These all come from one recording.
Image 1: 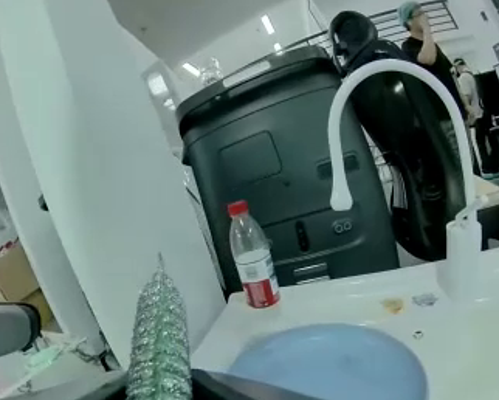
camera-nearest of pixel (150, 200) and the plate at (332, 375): the plate at (332, 375)
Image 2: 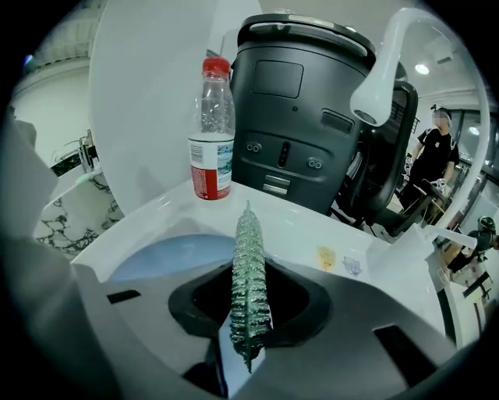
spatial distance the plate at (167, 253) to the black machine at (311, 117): 19.3 inches
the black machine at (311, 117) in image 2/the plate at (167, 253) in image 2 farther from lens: the black machine
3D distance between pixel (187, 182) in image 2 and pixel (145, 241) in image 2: 6.2 inches
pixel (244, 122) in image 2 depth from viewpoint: 15.2 inches
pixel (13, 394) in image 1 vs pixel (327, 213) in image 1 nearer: pixel (13, 394) in image 1
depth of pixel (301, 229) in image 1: 27.6 inches
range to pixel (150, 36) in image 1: 194.6 inches
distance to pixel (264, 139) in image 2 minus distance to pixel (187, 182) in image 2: 5.5 inches
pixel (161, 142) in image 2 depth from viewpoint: 7.9 inches
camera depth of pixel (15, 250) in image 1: 31.5 inches
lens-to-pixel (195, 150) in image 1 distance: 29.4 inches
